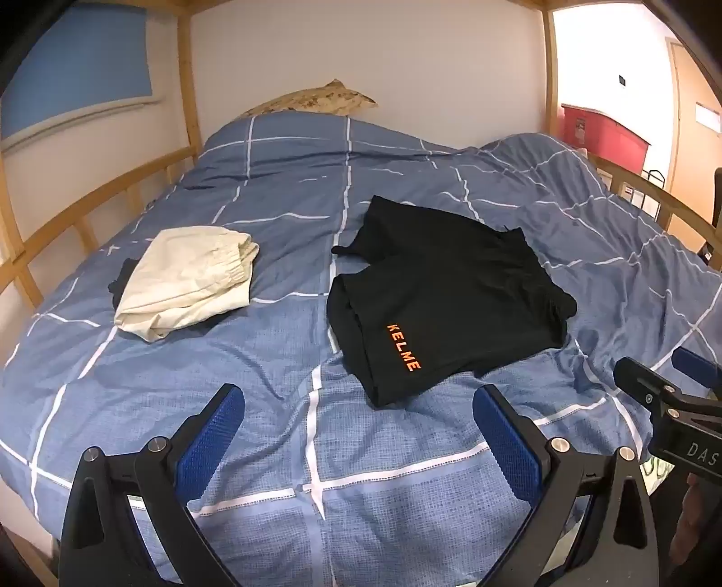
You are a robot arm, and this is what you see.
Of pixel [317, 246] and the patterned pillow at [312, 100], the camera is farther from the patterned pillow at [312, 100].
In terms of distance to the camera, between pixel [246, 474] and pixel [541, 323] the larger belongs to pixel [541, 323].
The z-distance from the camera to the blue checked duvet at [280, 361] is 27.5 cm.
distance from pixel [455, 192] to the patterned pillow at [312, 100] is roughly 64.7 cm
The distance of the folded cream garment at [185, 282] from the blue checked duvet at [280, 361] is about 16.4 cm.
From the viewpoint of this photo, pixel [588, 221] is 53.8 cm away.
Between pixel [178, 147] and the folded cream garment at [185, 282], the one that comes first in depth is the folded cream garment at [185, 282].
